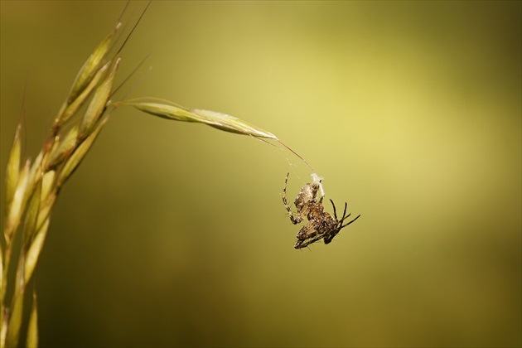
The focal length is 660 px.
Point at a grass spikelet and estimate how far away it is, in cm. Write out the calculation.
Location: (200, 117)
Edges: (120, 102), (276, 137)
Size in the image = √((276 − 120)² + (137 − 102)²) = 160 px
True size ≈ 1.7 cm
Depth = focal length × true size ÷ size in the image = 660 × 1.7 ÷ 160 = 7.0 cm
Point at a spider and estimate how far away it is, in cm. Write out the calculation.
Location: (314, 215)
Edges: (285, 179), (332, 239)
Size in the image = √((332 − 285)² + (239 − 179)²) = 76 px
True size ≈ 1.1 cm
Depth = focal length × true size ÷ size in the image = 660 × 1.1 ÷ 76 = 9.6 cm
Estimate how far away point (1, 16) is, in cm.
11.5
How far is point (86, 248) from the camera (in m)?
0.118
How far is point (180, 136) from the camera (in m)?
0.120
